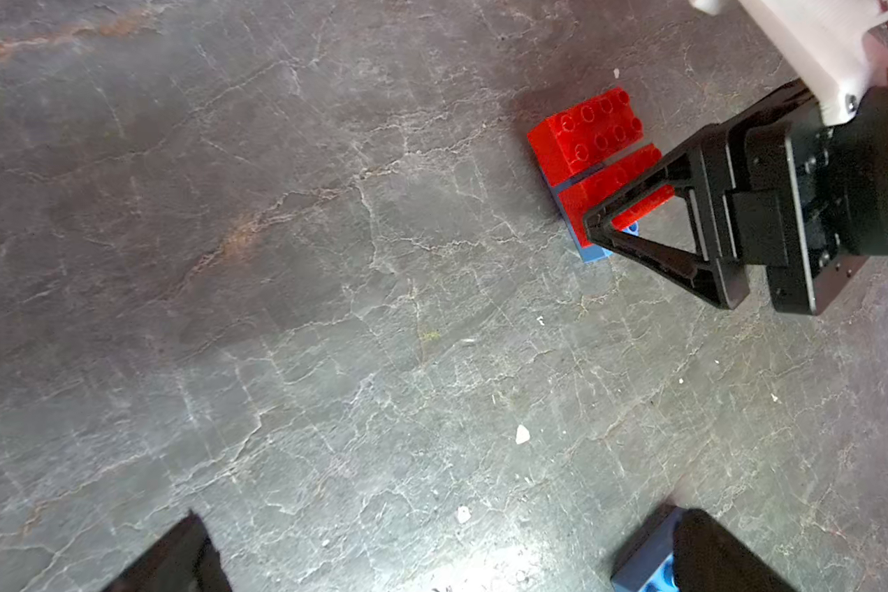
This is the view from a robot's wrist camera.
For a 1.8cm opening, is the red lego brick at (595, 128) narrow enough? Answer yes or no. no
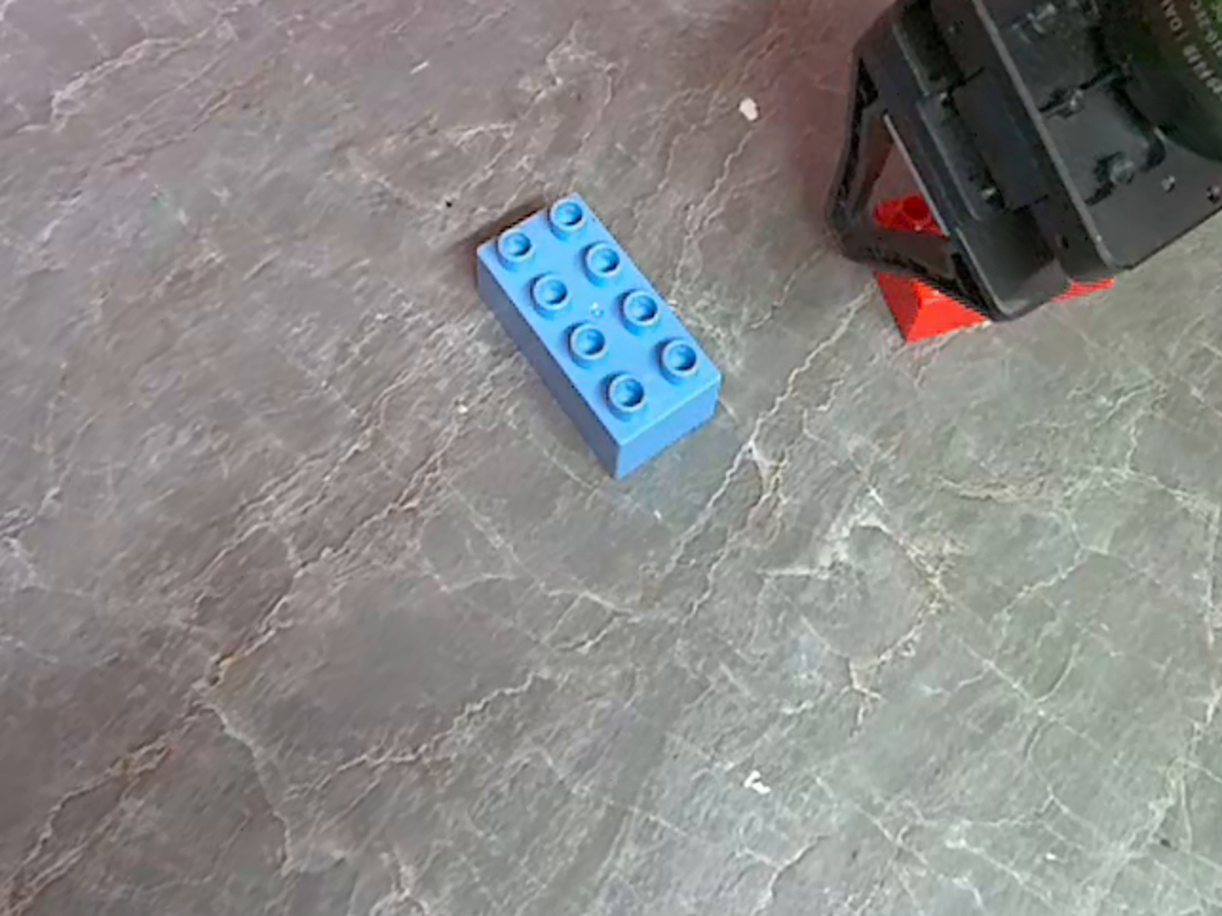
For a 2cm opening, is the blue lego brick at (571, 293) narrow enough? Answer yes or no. no
